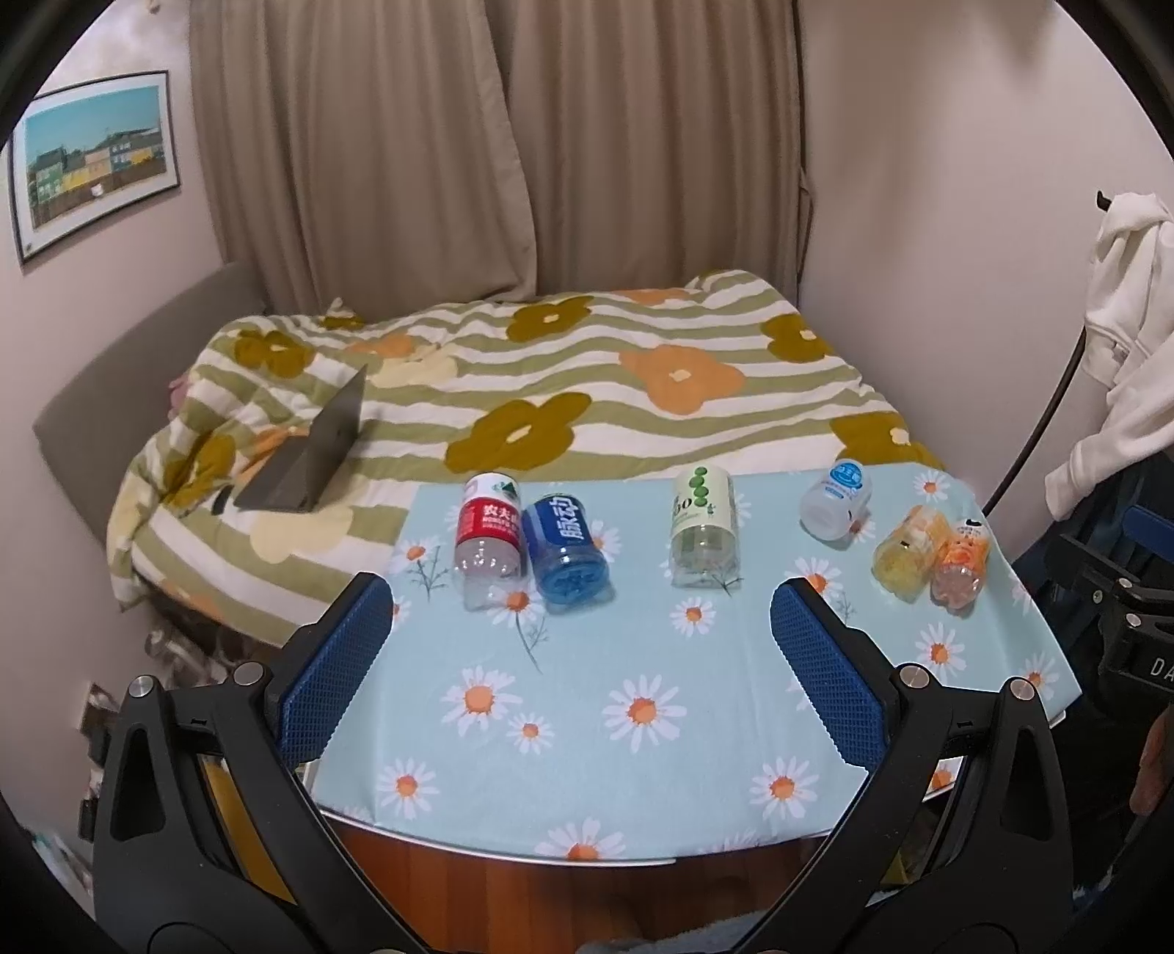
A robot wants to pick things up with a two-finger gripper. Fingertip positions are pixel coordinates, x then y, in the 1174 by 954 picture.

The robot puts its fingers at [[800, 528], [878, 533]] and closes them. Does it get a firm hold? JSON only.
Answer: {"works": false, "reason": "slips"}

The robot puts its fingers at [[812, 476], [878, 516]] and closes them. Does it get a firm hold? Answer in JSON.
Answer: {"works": true}

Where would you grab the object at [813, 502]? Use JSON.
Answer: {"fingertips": [[806, 483], [871, 522]]}

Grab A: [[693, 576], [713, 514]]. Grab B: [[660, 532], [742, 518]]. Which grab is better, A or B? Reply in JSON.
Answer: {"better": "B", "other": "finger_hits_object"}

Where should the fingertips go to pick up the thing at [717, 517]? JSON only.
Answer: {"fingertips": [[661, 517], [742, 522]]}

